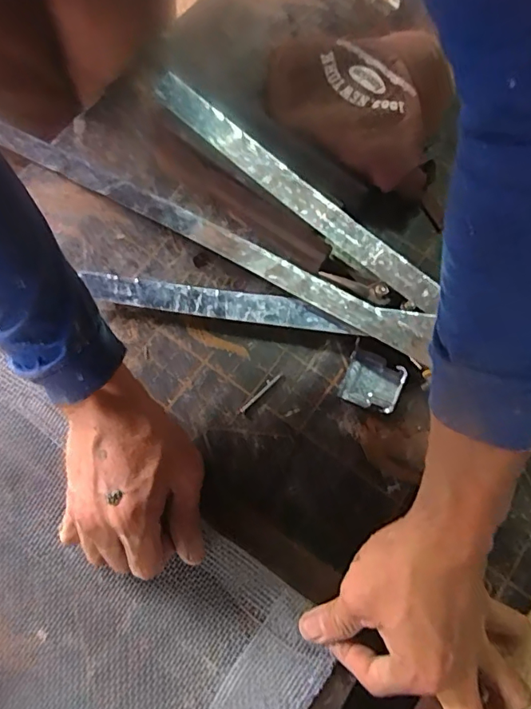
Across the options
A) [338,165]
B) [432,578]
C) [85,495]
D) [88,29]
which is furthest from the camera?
[88,29]

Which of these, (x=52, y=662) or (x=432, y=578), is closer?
(x=432, y=578)

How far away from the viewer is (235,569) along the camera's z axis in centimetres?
37.7

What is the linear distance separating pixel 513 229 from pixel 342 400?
235mm

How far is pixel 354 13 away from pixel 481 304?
1.596 ft

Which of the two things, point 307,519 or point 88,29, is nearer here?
point 307,519

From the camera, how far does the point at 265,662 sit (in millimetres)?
356

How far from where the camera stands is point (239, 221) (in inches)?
19.28

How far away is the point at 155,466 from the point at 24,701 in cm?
21.3

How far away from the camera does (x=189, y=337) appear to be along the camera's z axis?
45.4 centimetres

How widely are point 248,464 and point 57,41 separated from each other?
1.726 ft

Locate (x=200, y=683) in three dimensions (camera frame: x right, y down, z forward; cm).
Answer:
(-4.9, 24.8, 35.8)

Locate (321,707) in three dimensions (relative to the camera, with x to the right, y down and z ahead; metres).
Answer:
(0.041, 0.260, 0.352)

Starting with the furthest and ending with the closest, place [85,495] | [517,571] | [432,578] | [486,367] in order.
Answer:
[517,571] > [85,495] > [432,578] > [486,367]

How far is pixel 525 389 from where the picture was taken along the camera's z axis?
9.98 inches

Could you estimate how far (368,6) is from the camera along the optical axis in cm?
59.3

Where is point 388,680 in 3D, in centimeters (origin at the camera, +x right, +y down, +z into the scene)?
(7.9, 21.1, 31.1)

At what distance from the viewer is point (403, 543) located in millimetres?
305

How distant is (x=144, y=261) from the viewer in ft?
1.554

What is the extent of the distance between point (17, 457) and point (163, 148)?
1.066 ft

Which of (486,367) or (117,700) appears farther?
(117,700)

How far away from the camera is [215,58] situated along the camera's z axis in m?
0.552

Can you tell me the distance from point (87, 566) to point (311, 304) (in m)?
0.289
